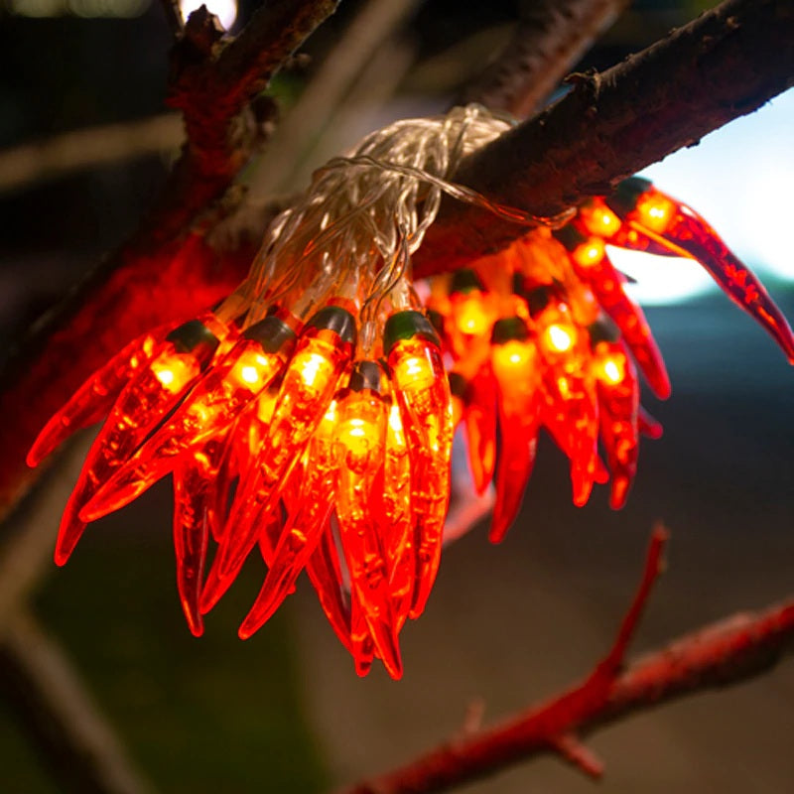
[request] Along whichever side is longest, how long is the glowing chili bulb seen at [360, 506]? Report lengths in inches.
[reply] Somewhere around 2.6 inches.
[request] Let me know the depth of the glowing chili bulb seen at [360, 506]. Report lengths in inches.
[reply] About 11.2 inches from the camera.
